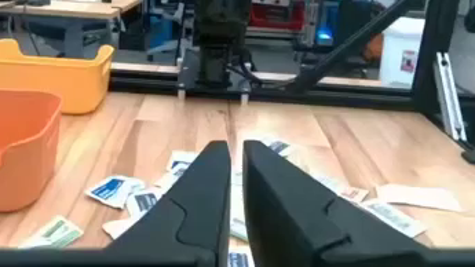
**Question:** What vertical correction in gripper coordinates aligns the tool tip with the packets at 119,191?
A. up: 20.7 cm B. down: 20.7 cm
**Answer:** B

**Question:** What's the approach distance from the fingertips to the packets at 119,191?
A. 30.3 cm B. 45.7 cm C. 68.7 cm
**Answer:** A

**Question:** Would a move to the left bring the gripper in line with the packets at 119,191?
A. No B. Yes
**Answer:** B

